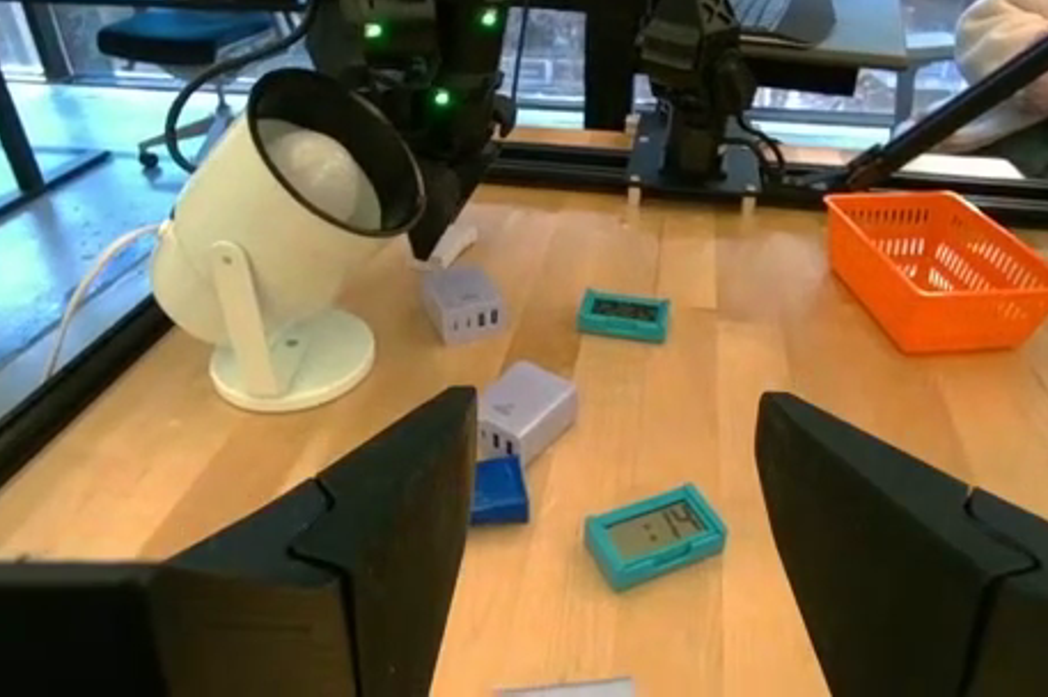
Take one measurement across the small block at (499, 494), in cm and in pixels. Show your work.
Actual size: about 3.4 cm
Edge pixels: (499, 459), (499, 523)
Size in pixels = 523 - 459 = 64 px
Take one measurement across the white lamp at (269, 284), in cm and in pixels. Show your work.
Actual size: about 20.2 cm
Edge pixels: (231, 401), (335, 83)
Size in pixels = sqrt((335 - 231)^2 + (401 - 83)^2) = 335 px
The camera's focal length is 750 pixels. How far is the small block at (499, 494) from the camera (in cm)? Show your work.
Distance from the camera = focal length * actual size / size in pixels = 750 * 3.4 / 64 = 39.8 cm
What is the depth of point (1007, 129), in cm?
110.1
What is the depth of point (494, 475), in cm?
38.7
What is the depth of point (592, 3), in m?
1.040
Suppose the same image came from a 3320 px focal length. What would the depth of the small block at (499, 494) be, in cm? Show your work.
Distance from the camera = focal length * actual size / size in pixels = 3320 * 3.4 / 64 = 176.4 cm
